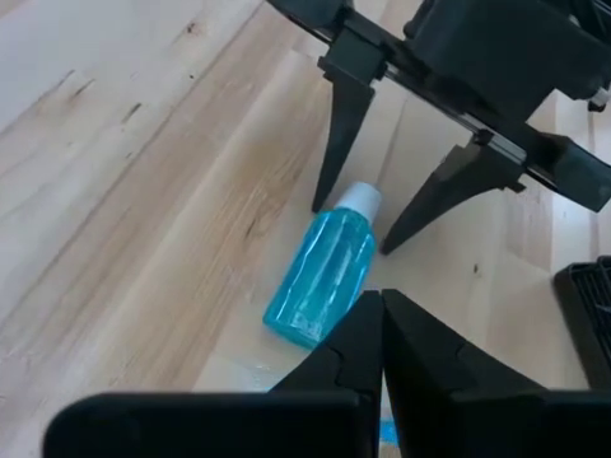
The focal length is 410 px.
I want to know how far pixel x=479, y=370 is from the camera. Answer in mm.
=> The camera is 61 mm from pixel x=479, y=370.
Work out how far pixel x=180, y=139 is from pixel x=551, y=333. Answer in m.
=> The distance is about 0.246 m.
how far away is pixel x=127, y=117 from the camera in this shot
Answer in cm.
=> 22.7 cm.
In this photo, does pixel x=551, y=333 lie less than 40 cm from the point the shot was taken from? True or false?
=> true
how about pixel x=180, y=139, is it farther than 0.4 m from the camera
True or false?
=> false
